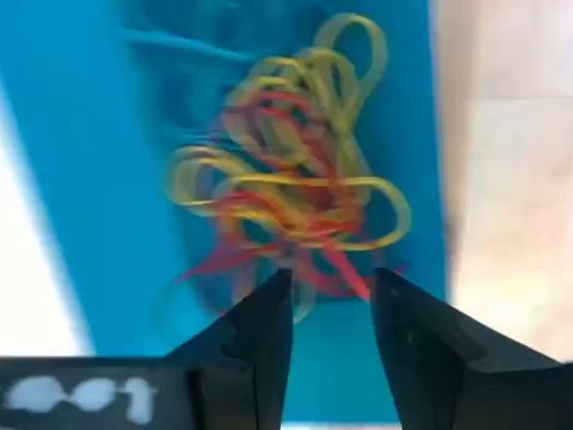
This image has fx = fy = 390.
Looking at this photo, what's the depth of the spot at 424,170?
16.2 cm
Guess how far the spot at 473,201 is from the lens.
16.4 cm
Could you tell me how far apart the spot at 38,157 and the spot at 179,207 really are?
7.2 cm
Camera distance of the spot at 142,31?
16.1 cm
